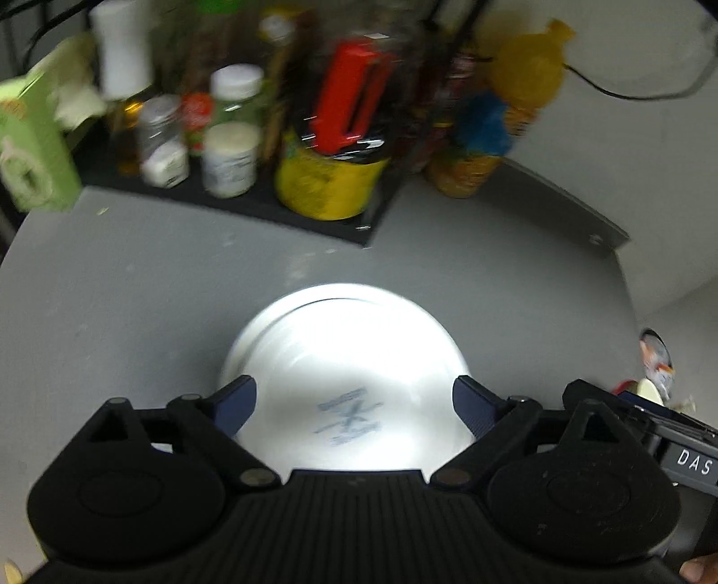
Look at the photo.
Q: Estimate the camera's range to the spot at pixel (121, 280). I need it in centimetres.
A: Approximately 25.1 centimetres.
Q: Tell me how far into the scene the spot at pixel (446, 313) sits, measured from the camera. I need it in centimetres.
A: 34.4 centimetres or so.
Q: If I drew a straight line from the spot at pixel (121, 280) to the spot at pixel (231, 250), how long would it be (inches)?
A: roughly 4.4 inches
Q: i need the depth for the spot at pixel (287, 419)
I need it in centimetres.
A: Estimated at 24.2 centimetres.
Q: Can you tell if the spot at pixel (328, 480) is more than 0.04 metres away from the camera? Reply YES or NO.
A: YES
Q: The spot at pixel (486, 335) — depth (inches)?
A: About 13.7 inches from the camera.
